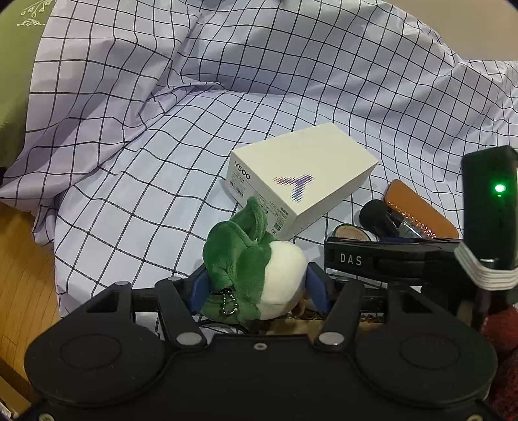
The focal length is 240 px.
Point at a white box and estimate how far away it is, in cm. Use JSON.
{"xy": [299, 174], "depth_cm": 22.6}
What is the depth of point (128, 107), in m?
0.28
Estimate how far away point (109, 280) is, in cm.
18.4
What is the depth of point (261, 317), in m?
0.13
